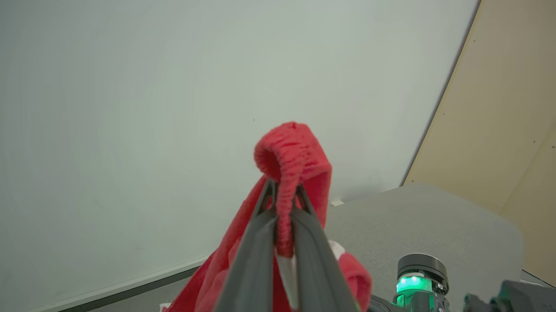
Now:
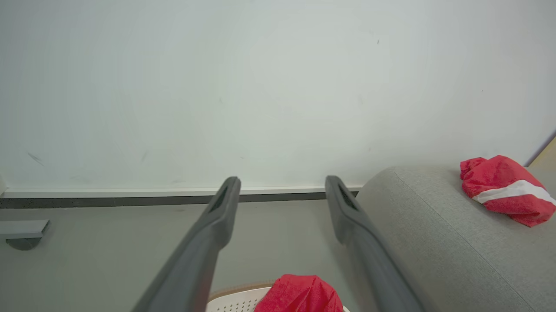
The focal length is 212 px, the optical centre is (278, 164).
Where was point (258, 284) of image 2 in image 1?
out of view
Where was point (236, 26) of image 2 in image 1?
[111, 132]
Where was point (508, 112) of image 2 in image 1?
[379, 150]
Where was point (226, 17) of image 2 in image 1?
[97, 126]
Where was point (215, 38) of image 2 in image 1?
[87, 146]
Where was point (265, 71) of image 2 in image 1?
[153, 165]
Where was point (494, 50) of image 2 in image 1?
[354, 112]
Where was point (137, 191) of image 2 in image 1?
out of view
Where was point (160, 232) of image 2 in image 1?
out of view
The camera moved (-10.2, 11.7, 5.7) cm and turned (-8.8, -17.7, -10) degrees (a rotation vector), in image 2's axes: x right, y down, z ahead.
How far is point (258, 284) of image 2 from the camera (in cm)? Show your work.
In image 1: out of view, so can't triangulate
Depth by eye ≈ 42.3 cm
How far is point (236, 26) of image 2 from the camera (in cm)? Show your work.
In image 1: (111, 132)
Lens distortion: small
With the camera's turn undone = (111, 132) rotated by (8.8, 17.7, 10) degrees = (203, 86)
Parallax in y = 86 - 26 = 60 px
Pixels from centre = 86 - 164 = -78 px
Depth = (focal length × move down - pixels from centre × move ahead) / parallax = (212 × 11.7 - (-78) × 5.7) / 60 = (2480.4 - (-444.6)) / 60 = 2925 / 60 = 48.8 cm
